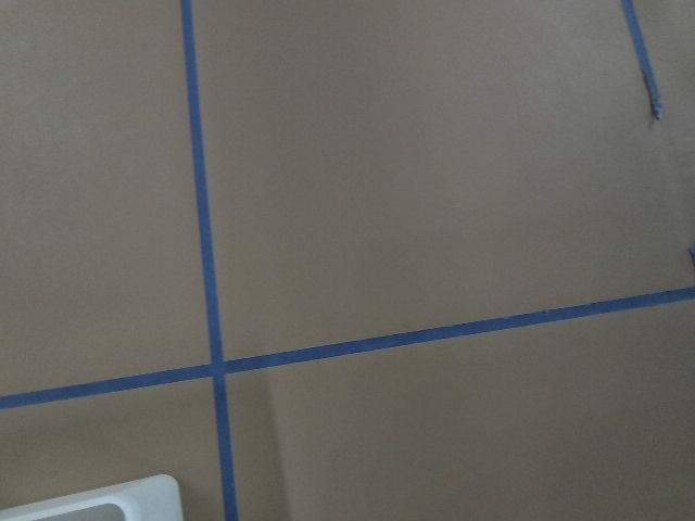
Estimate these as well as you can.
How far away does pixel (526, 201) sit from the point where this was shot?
Approximately 427 millimetres.
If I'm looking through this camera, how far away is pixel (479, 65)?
Approximately 451 millimetres.
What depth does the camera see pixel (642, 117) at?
Approximately 440 millimetres.
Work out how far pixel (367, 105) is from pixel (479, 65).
Approximately 107 millimetres.
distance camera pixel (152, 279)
Approximately 417 millimetres.
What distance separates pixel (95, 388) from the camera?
Approximately 401 millimetres.
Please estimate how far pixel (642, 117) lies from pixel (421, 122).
Approximately 193 millimetres.
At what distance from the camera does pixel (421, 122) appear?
Approximately 441 millimetres.
